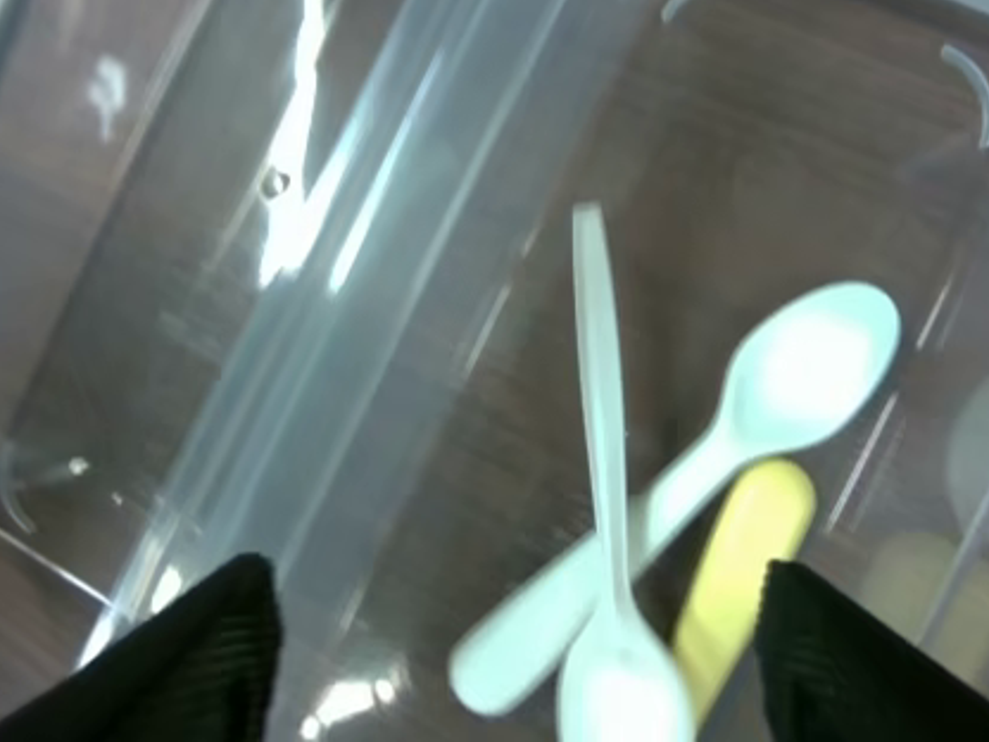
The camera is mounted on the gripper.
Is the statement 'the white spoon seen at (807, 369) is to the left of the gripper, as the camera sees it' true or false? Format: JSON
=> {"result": "false"}
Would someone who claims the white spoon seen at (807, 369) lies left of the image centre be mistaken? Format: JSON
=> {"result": "yes"}
